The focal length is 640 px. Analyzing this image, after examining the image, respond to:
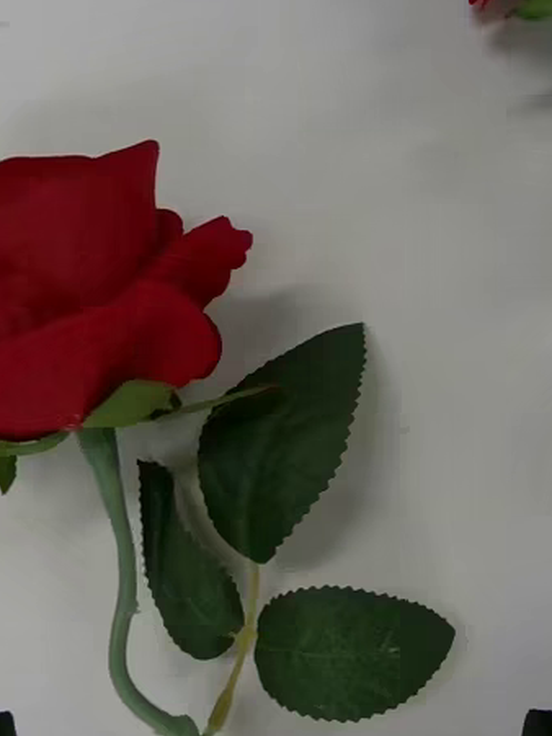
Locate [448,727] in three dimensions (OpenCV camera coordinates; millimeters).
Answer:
(49, 102, 174)

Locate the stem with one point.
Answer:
[120, 656]

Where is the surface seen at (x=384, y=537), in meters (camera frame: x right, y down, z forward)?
(0.031, 0.049, 0.181)

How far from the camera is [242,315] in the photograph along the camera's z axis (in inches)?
7.49

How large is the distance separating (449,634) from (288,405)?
74 millimetres

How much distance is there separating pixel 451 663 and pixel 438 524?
39 mm

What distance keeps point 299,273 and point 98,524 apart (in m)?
0.10

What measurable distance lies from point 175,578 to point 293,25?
0.17 meters

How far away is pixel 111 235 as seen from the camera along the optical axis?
13.6 centimetres

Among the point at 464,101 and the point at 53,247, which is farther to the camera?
the point at 464,101

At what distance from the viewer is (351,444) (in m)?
0.18

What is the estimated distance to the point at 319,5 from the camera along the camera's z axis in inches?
7.84

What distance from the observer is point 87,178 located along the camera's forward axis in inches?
5.31

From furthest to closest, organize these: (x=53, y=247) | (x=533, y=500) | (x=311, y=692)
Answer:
(x=533, y=500) > (x=311, y=692) > (x=53, y=247)

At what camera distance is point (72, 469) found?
18.8cm

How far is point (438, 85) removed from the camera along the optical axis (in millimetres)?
194

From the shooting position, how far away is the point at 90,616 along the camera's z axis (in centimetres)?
18.3

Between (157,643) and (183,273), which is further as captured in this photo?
(157,643)
